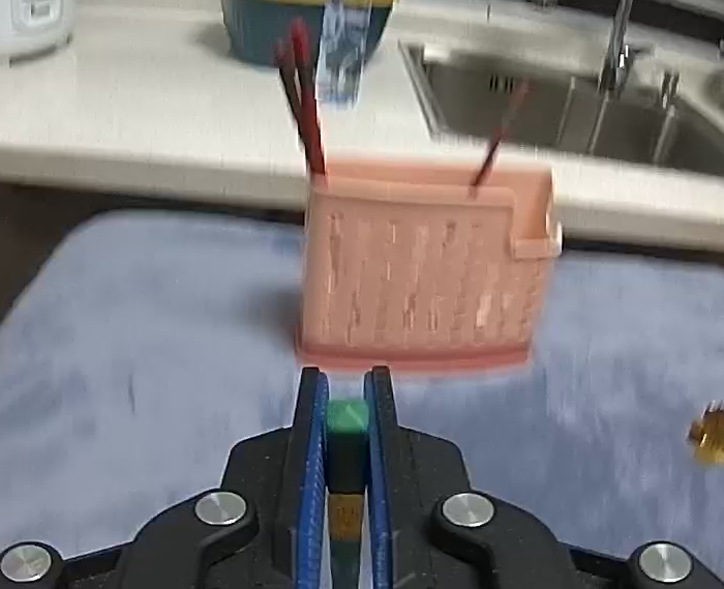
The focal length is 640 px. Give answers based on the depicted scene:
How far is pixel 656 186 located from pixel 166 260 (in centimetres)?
56.0

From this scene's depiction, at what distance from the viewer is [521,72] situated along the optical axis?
105.9cm

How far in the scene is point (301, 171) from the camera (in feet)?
1.986

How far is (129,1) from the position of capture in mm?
1002

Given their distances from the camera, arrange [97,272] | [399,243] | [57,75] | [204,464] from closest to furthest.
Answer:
[204,464] → [399,243] → [97,272] → [57,75]

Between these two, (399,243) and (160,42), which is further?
(160,42)

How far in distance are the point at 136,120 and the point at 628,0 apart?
823 mm

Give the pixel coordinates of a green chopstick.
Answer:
[343,521]

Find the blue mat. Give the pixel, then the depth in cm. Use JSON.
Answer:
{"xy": [136, 406], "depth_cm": 40.8}

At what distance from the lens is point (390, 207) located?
404 mm

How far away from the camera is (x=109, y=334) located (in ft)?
1.511

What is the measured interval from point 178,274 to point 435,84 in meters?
0.686

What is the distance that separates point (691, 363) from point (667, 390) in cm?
5.2

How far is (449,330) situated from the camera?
1.517 ft

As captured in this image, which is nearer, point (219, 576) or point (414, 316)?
point (219, 576)

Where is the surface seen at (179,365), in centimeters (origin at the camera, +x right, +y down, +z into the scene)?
(-13.1, 5.3, 44.7)

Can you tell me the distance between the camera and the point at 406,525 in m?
0.079

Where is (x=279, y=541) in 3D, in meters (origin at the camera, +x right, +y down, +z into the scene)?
(-0.010, 0.031, 0.076)

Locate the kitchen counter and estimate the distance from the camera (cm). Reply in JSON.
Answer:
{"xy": [158, 86], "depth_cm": 73.0}

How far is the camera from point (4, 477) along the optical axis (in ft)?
1.123
